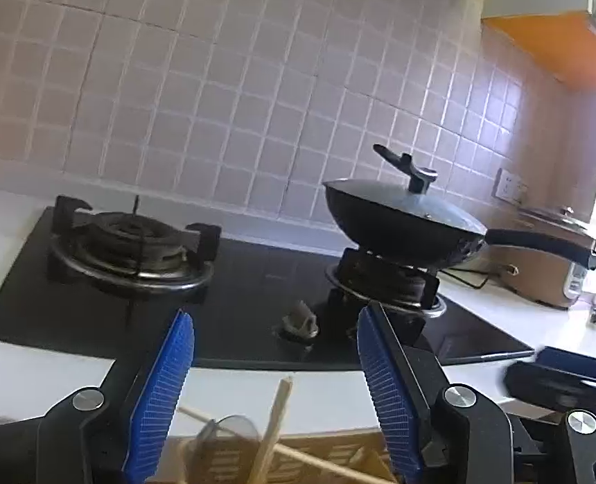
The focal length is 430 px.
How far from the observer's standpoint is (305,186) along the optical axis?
0.916 metres

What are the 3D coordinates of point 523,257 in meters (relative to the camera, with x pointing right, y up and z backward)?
(0.622, -0.051, -1.060)

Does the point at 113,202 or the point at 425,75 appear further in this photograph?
the point at 425,75

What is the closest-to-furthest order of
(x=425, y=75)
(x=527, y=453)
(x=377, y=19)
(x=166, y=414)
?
(x=527, y=453), (x=166, y=414), (x=377, y=19), (x=425, y=75)

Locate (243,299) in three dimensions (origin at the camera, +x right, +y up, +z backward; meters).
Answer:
(-0.067, -0.071, -0.521)

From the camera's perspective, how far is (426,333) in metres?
0.578

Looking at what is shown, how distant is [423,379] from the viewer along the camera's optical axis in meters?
0.088

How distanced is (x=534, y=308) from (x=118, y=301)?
36.76 inches

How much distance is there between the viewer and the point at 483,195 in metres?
1.155

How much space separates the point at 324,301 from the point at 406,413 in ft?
1.713

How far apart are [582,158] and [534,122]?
230mm

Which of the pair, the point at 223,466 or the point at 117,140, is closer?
the point at 223,466

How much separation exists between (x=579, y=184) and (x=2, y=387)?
60.26 inches

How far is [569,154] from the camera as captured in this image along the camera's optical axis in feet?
4.054

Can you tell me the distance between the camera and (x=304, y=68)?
2.727 ft

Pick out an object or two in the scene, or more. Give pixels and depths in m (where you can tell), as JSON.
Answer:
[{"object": "lidded black wok", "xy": [400, 218], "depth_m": 0.583}, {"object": "black glass gas hob", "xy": [238, 301]}]

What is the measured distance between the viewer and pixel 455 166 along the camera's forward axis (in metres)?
1.078

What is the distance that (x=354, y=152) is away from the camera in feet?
3.080
